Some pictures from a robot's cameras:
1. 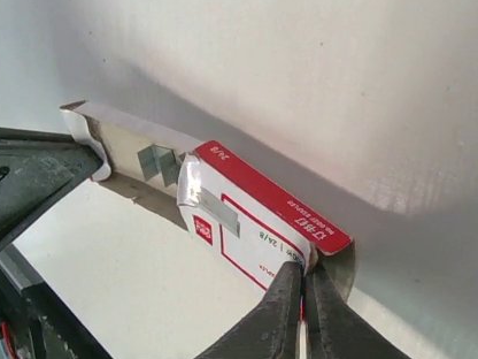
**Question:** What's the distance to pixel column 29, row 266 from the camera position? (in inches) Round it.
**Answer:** 17

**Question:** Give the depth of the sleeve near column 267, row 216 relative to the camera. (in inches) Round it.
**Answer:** 6

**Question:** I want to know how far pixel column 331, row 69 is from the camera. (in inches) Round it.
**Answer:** 5

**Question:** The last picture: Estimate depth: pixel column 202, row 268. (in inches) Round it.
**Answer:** 8

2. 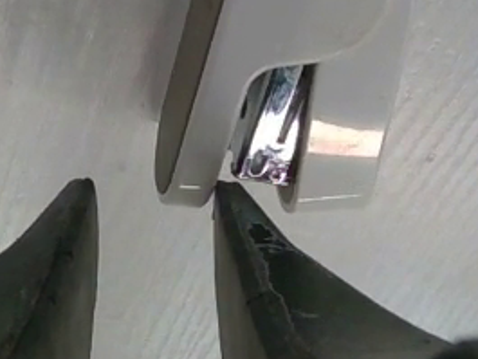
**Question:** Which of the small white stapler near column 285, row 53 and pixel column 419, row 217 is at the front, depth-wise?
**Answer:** small white stapler near column 285, row 53

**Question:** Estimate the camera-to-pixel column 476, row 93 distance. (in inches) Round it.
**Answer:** 7

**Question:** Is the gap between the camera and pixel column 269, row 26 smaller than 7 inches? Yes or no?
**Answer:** Yes.

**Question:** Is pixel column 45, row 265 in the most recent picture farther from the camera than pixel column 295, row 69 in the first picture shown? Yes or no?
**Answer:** No.

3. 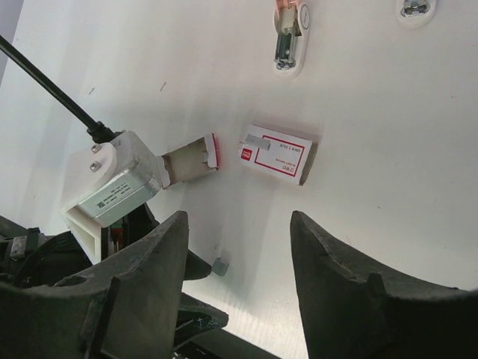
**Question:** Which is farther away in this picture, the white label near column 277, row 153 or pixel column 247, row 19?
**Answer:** pixel column 247, row 19

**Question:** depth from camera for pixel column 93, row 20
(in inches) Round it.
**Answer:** 19

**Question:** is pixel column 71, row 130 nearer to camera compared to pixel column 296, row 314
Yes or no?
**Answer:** No.

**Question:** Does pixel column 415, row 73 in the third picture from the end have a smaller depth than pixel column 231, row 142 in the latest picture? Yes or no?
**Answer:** Yes.

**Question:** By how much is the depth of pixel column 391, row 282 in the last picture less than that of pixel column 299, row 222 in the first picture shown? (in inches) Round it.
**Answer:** 3

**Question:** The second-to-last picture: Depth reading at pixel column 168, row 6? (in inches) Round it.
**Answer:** 6

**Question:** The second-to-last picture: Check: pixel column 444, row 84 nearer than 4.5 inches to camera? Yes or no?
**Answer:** No.

